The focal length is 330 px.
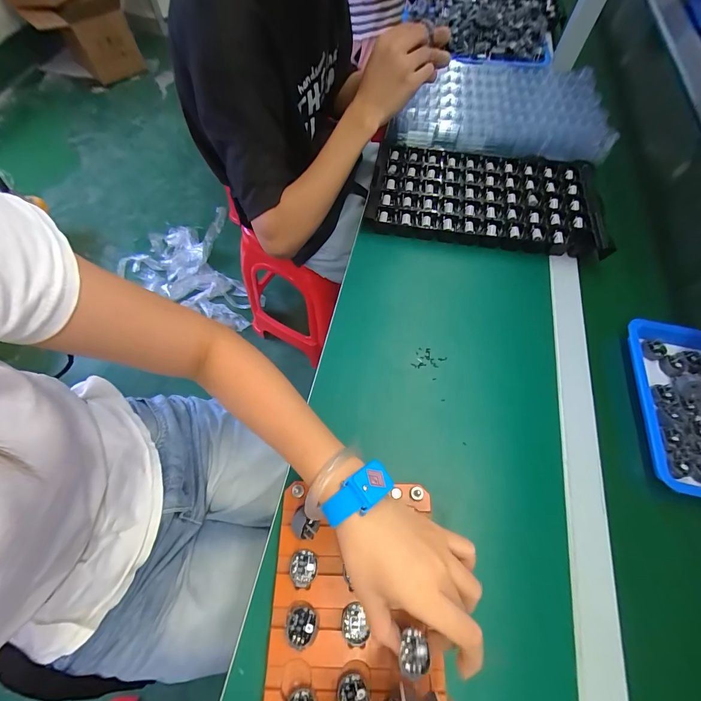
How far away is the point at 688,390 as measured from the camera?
40.1cm

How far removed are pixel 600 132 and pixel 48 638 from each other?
1.001 m

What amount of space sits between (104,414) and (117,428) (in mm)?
26

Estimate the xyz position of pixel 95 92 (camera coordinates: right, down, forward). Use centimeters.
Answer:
(-127.7, -129.2, 167.4)

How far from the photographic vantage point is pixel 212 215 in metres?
1.405

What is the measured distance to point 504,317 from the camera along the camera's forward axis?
1.446 ft

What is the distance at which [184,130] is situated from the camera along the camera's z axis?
55.33 inches

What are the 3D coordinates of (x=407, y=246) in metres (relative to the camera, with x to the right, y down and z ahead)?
(0.088, -0.160, 0.515)

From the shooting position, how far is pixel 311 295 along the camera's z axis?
904 millimetres

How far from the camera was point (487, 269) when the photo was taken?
0.483 m

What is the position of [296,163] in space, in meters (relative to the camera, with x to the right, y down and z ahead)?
(-0.086, -0.298, 0.533)

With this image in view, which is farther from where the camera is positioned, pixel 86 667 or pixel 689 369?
pixel 689 369

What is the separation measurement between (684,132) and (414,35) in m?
1.441

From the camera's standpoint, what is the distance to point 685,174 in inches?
51.53

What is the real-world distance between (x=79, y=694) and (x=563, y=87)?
3.716ft

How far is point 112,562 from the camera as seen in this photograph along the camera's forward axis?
336 millimetres

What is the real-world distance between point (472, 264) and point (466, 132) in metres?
0.268

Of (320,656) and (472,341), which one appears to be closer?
(320,656)

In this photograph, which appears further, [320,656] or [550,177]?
[550,177]

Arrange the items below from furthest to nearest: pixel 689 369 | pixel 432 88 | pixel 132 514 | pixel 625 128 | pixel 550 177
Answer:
1. pixel 625 128
2. pixel 432 88
3. pixel 550 177
4. pixel 689 369
5. pixel 132 514

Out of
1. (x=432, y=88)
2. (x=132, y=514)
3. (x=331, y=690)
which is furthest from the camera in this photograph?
(x=432, y=88)

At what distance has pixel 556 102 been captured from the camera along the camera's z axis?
1.954ft

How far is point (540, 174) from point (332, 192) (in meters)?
0.348
